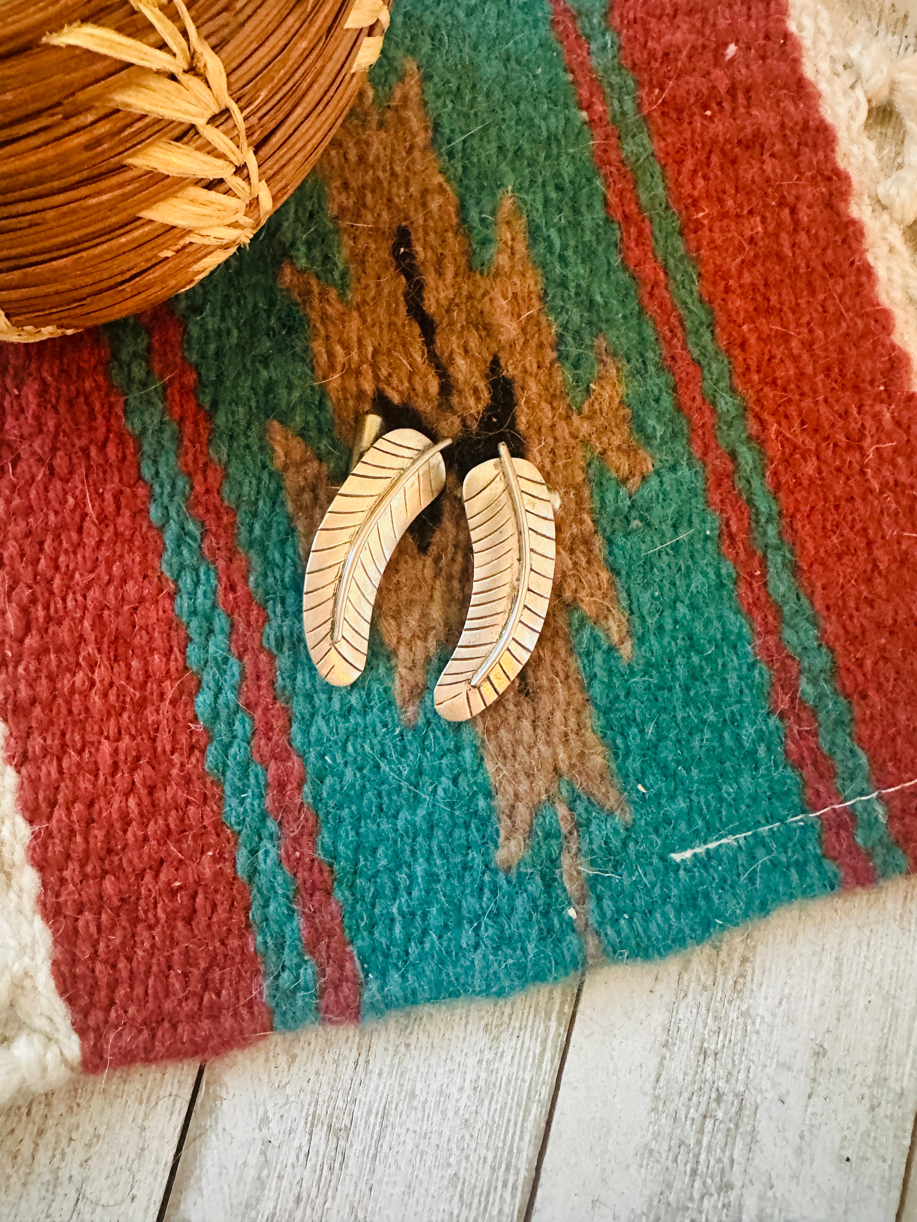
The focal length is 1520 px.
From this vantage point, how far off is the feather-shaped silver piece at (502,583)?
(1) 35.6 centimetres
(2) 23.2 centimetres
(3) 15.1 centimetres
2
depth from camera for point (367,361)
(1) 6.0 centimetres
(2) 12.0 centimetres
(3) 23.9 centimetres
3
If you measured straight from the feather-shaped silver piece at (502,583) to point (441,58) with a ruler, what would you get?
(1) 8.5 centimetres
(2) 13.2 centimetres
1
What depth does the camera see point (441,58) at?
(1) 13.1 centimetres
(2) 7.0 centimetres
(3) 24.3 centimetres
3
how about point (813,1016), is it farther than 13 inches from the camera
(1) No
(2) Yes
1
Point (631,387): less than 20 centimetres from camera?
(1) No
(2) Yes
1
